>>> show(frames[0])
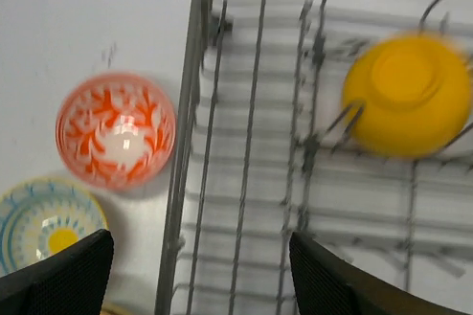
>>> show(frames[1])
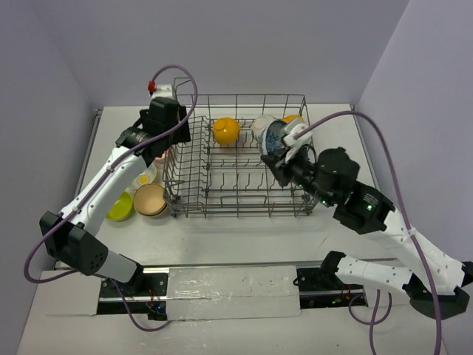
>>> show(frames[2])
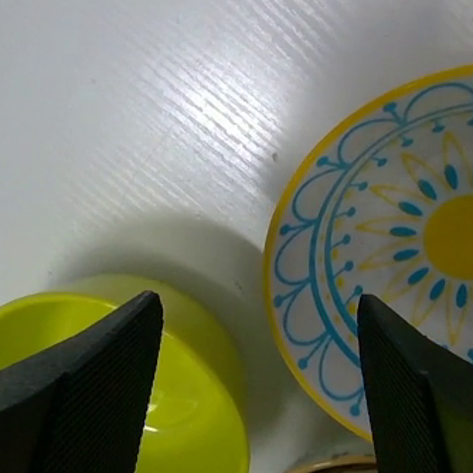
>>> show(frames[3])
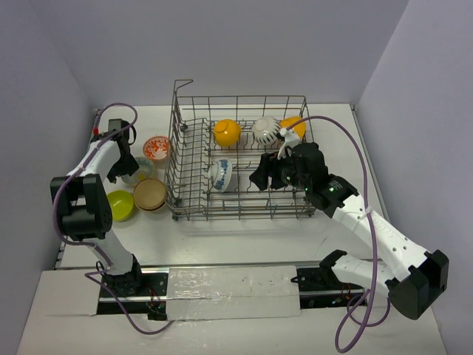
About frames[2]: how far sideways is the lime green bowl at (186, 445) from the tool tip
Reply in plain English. Approximately 3.4 cm to the left.
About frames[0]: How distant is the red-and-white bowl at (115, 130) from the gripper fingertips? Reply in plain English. 28.2 cm away.
